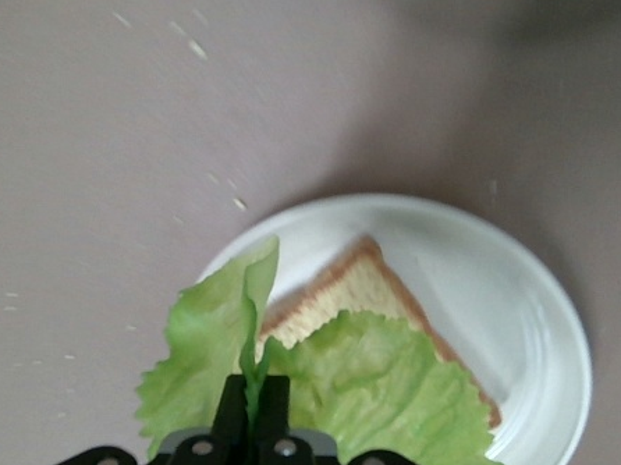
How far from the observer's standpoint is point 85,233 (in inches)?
11.49

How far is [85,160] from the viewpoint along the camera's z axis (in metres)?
0.277

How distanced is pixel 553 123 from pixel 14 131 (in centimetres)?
26.6

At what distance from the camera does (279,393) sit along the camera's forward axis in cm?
14.7

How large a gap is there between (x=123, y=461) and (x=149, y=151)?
186mm

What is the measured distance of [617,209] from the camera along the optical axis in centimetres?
25.0

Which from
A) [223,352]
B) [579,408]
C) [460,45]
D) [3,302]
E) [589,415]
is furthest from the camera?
[3,302]

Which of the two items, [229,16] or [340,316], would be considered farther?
[229,16]

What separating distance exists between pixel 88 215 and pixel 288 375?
0.176m

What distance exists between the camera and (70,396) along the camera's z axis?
0.334 m

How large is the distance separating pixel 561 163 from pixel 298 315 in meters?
0.140

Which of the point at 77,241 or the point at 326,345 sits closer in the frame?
the point at 326,345

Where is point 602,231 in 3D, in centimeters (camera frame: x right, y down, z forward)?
(13.6, 0.0, 25.4)

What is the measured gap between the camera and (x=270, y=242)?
179 mm

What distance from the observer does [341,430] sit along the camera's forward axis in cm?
16.1

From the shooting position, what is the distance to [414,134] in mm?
249

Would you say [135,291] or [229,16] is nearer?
[229,16]

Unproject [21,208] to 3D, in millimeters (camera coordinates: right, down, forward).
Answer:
(-160, -13, 292)

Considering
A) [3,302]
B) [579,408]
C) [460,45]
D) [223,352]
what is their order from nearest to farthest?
[223,352], [460,45], [579,408], [3,302]

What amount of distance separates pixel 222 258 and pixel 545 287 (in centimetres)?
15.2

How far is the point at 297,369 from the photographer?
6.49 inches

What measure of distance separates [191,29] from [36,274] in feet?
0.550

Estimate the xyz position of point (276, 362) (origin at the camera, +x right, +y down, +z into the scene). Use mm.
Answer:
(-10, 39, 164)
